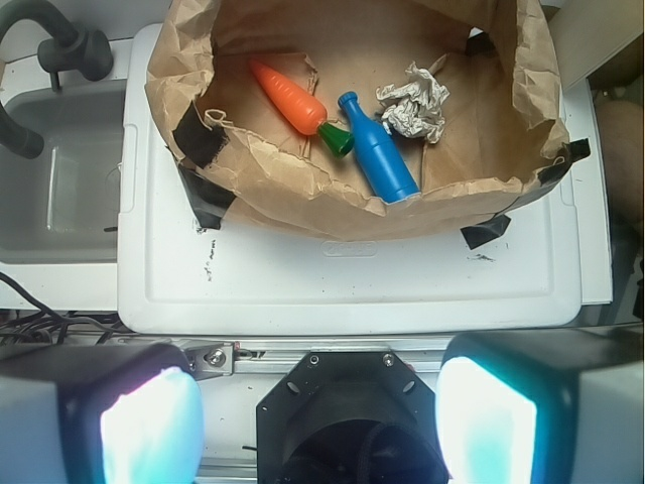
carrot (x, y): (288, 96)
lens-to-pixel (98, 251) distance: 30.3 cm
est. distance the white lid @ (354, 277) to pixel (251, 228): 9.7 cm
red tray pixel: Not visible
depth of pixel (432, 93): 24.4 cm
